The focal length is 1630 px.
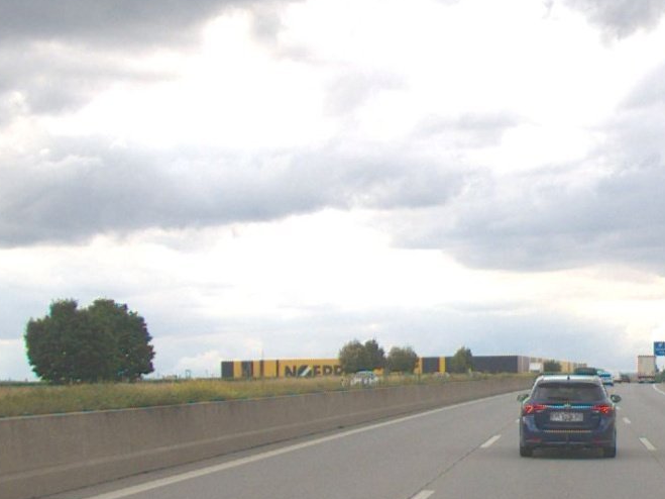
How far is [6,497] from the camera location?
61.4 feet

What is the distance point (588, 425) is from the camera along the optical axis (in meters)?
27.1

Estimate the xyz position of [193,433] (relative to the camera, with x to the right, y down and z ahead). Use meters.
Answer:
(-2.30, 2.94, 27.78)

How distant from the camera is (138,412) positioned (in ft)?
81.2

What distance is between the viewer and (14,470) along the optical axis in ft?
62.8

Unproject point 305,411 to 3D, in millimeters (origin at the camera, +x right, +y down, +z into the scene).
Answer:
(-641, 3653, 38952)

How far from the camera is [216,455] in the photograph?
29.2 metres

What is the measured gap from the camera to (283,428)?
1403 inches

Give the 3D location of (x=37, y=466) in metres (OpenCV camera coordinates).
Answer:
(-3.46, 2.47, 20.08)

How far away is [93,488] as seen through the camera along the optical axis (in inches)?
845

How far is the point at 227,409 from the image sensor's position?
30653 millimetres

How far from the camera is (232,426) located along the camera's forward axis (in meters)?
30.9
